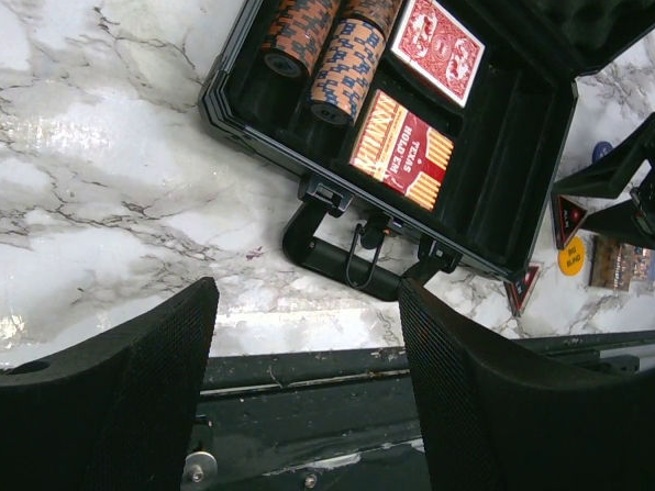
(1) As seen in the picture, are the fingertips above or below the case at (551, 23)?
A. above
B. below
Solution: B
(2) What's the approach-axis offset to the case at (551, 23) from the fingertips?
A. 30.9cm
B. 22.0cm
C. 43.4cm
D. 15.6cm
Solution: A
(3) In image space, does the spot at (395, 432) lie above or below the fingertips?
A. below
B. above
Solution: A
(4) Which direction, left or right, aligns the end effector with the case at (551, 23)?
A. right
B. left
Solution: A
